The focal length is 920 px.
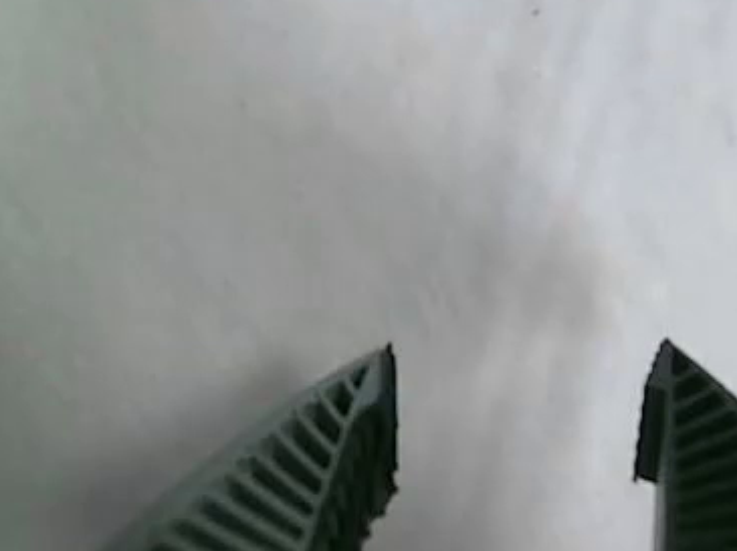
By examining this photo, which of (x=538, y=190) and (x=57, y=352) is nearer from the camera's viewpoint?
(x=538, y=190)

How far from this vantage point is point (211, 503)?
0.099m

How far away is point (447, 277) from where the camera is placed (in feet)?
0.429

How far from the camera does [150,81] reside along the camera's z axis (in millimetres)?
132

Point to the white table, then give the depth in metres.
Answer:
[612, 33], 0.117 metres

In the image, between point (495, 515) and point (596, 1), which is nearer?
point (596, 1)

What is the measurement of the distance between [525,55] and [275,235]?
0.044 metres

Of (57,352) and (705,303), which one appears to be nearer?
(705,303)

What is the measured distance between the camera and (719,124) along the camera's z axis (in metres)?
0.118

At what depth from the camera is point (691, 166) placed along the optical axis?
0.393ft

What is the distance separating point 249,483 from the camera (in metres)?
0.101

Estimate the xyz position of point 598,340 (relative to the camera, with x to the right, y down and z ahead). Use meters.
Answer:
(0.032, 0.009, 0.129)

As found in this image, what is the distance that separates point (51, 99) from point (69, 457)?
0.184ft

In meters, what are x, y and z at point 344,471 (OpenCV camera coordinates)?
(-0.003, 0.022, 0.105)

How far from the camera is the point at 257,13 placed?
126 mm

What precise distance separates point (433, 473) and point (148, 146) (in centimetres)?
6.4

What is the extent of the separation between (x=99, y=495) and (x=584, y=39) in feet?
0.335

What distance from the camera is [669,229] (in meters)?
0.123
